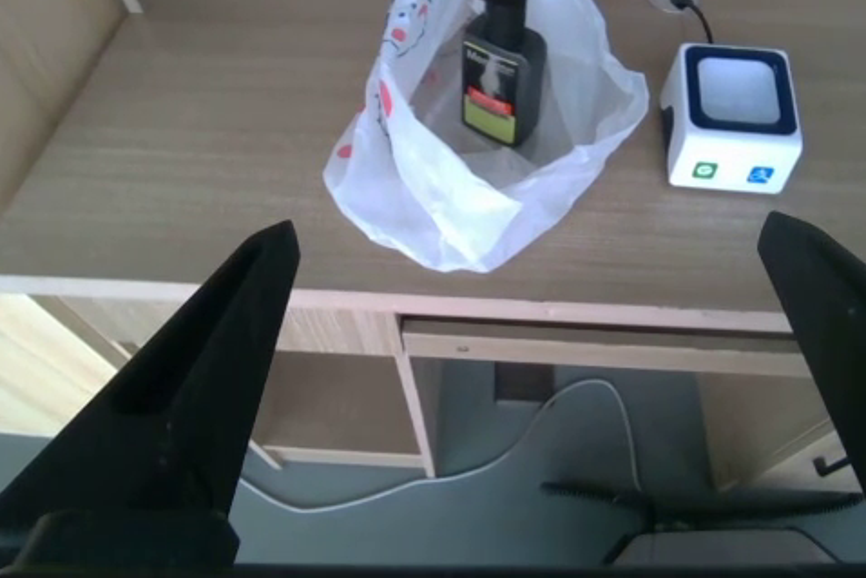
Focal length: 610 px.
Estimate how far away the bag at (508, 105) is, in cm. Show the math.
Physical size ≈ 17.2 cm
Endpoints: (382, 43), (607, 155)
Apparent size = √((607 − 382)² + (155 − 43)²) = 251 px
Depth = focal length × physical size / apparent size = 610 × 17.2 / 251 = 41.8 cm
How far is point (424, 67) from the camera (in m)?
0.464
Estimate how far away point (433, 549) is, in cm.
97.8
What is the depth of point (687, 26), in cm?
61.7
